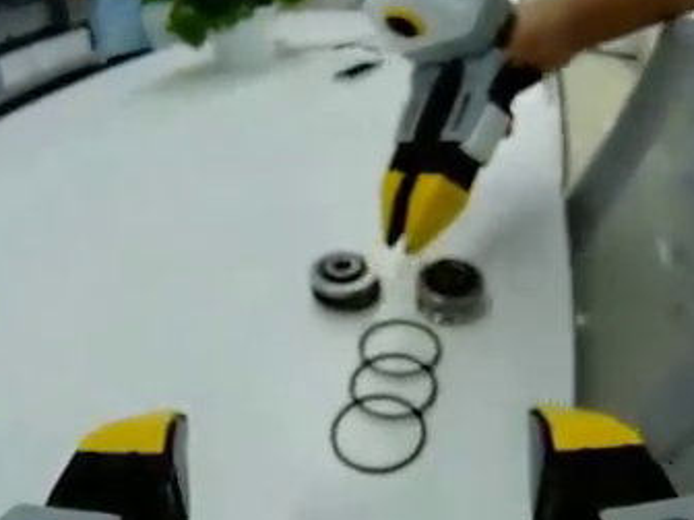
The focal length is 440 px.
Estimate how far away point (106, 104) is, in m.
0.770
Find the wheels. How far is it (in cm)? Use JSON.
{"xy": [343, 279], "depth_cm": 25.6}
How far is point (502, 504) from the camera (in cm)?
14.8
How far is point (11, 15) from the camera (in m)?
1.907
